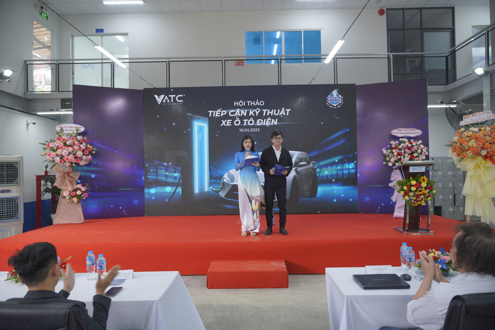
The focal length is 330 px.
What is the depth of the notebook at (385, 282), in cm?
239.5
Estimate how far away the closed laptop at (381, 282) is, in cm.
239.5
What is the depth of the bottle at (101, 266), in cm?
245.5
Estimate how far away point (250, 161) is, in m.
5.260
